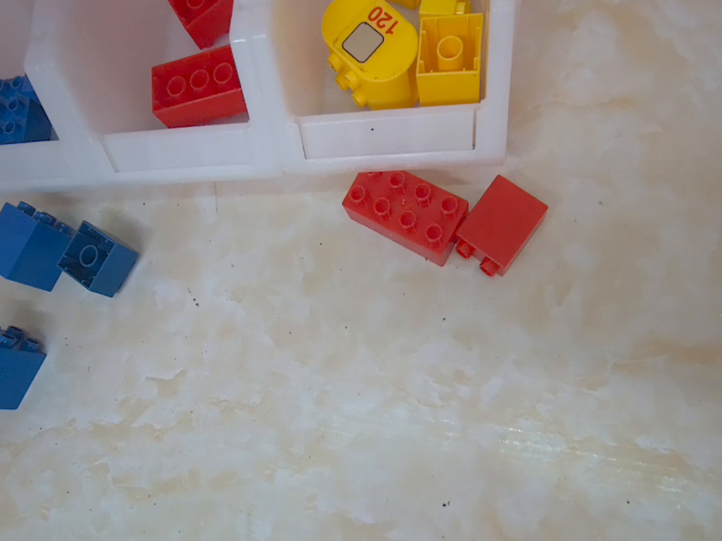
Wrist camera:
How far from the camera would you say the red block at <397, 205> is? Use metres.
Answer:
0.255
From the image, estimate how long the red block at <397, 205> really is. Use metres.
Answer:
0.061
